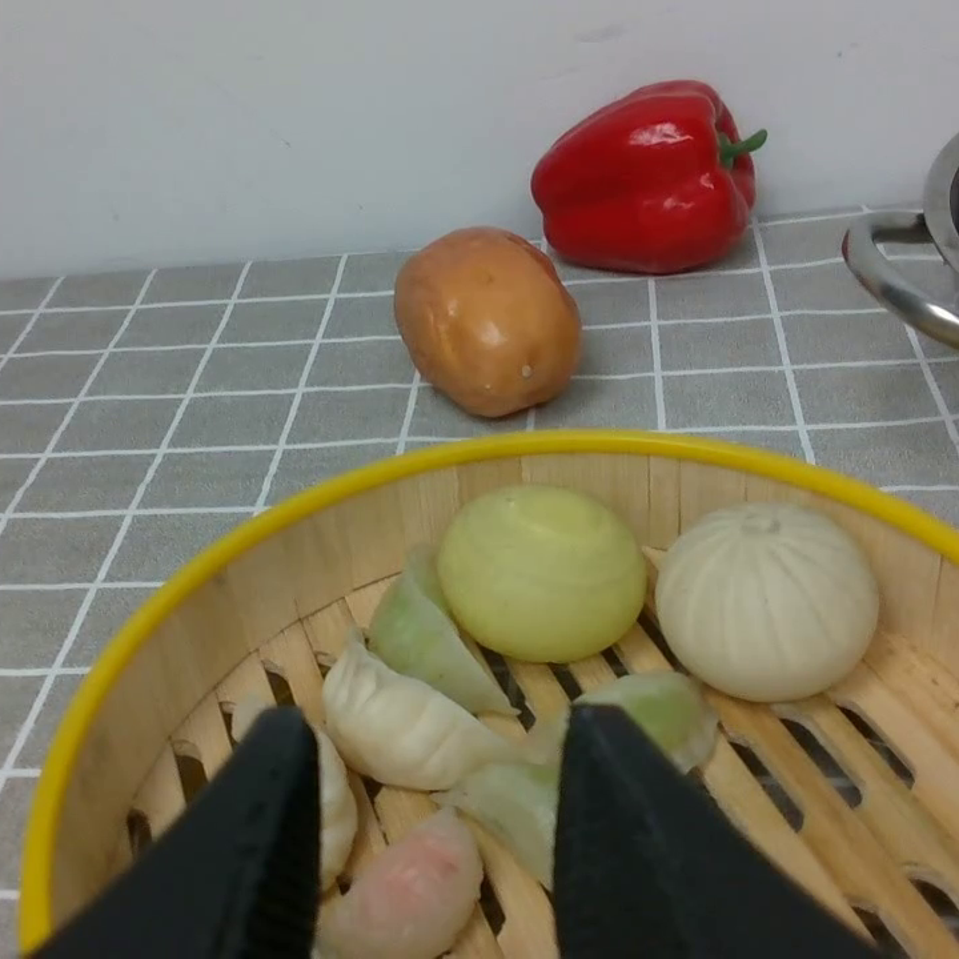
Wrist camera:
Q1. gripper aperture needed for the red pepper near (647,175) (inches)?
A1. Approx. 3.4 in.

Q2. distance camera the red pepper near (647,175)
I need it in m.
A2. Approx. 0.476 m.

